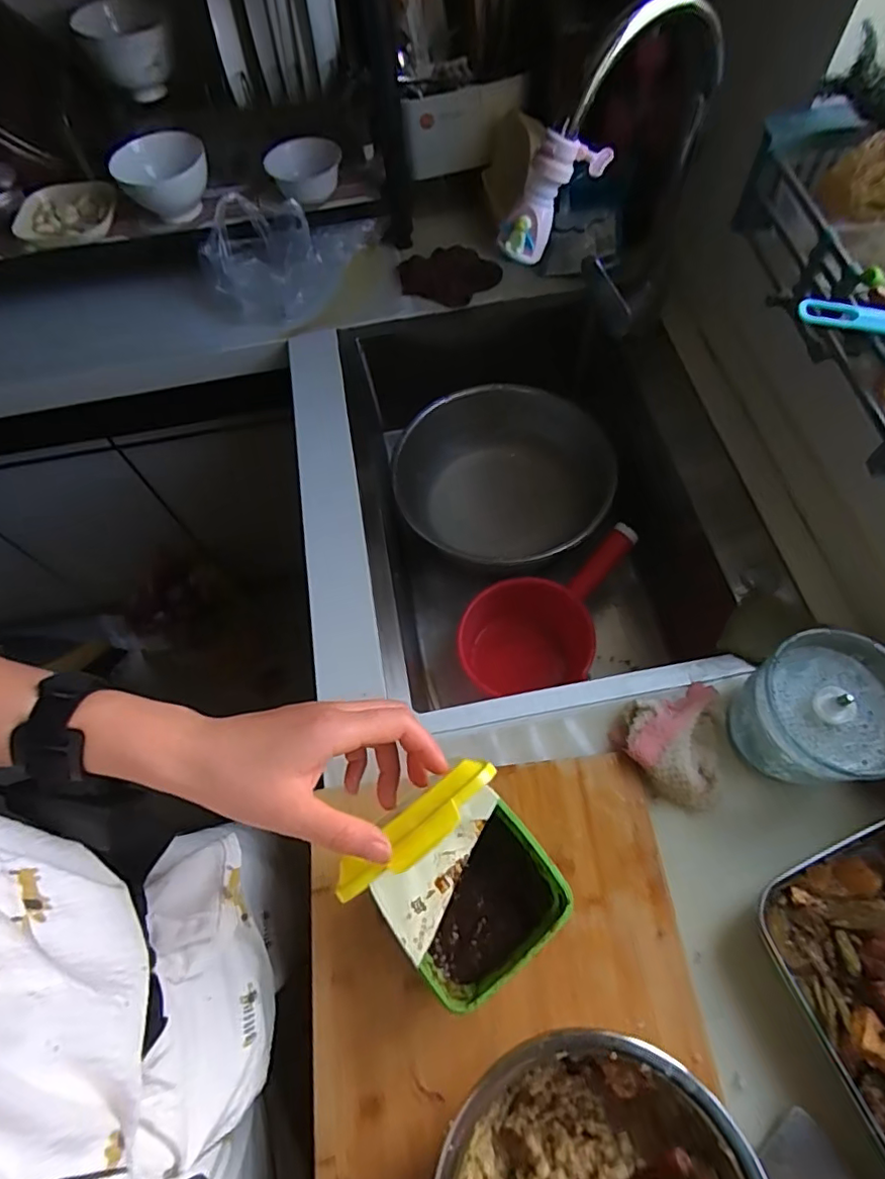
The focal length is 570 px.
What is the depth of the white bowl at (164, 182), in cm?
80.6
